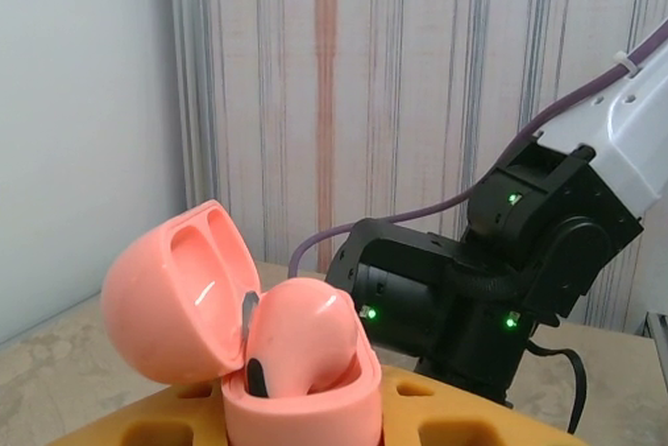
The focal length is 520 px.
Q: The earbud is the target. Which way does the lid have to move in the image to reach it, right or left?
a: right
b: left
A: a
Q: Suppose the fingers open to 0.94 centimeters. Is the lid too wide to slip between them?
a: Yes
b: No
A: a
